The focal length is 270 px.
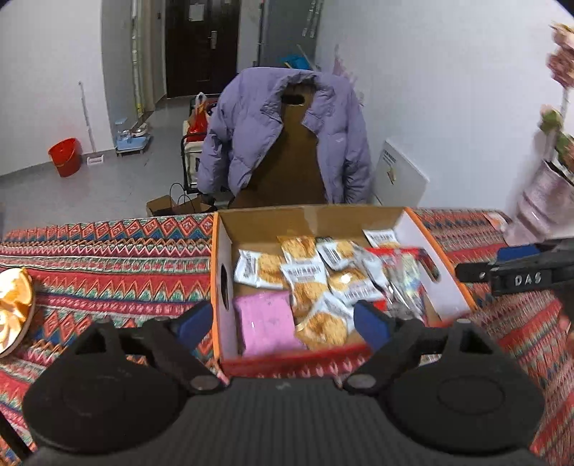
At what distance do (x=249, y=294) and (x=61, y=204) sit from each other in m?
2.186

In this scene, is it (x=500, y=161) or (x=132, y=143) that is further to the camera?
(x=132, y=143)

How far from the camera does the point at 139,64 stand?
2.418m

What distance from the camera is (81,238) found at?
399 millimetres

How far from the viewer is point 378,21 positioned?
3.744ft

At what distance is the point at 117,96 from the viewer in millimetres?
2005

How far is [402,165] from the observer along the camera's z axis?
3.930 feet

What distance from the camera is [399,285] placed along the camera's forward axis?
0.355 m

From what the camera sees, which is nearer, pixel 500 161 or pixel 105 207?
pixel 500 161

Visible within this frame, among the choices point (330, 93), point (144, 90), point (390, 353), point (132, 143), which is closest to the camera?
point (390, 353)

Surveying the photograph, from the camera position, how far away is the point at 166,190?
181.4 centimetres

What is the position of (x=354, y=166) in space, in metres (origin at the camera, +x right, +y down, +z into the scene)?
(0.296, -0.307, 1.082)

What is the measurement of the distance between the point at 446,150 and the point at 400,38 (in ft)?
2.270

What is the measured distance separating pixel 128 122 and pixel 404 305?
3127 mm

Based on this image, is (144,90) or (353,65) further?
(144,90)

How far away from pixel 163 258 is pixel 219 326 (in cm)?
19.9

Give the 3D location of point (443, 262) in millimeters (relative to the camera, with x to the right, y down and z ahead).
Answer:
(238, 35, 352)

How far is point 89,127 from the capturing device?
6.179 ft

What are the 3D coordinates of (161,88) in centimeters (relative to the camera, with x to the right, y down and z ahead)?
(-197.9, -241.4, 349.0)

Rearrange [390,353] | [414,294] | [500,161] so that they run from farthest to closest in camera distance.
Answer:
[500,161] > [414,294] > [390,353]

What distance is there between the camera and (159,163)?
2102 millimetres

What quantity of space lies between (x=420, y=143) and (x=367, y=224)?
874 mm

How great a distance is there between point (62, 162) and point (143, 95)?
165.0 cm
